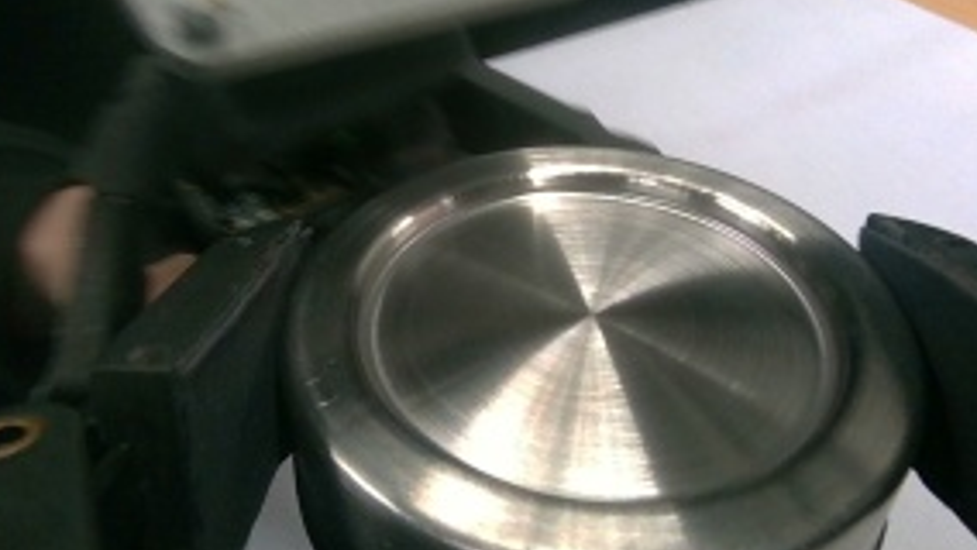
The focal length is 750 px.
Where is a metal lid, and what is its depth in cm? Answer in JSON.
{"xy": [603, 400], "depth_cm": 7.6}
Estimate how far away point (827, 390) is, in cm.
7.7
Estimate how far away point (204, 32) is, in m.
0.08
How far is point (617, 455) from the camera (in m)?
0.07
